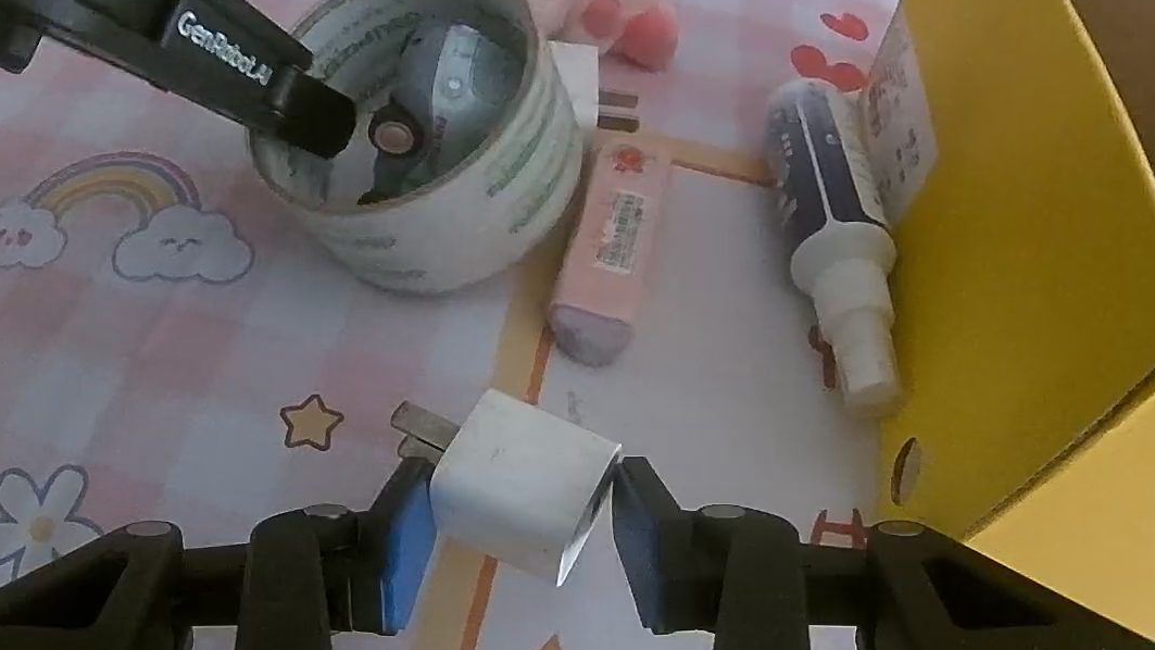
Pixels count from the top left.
Seen from the camera, does reaching the glue bottle at pixel (827, 195) from its right put the hand between the pink eraser at pixel (603, 278) and the glue bottle at pixel (827, 195)? No
Suppose the pink eraser at pixel (603, 278) stays put and the glue bottle at pixel (827, 195) is blown away from it. Would the glue bottle at pixel (827, 195) drift to the right in the photo? Yes
